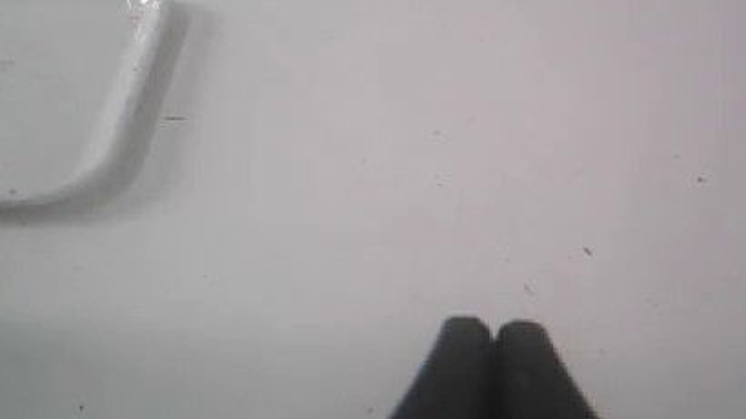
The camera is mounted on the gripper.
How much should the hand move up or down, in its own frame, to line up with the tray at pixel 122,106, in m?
It's 0.058 m down in the gripper's frame.
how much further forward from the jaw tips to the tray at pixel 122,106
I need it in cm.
Approx. 30.7 cm.
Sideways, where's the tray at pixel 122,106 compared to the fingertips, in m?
Something like 0.171 m to the left.
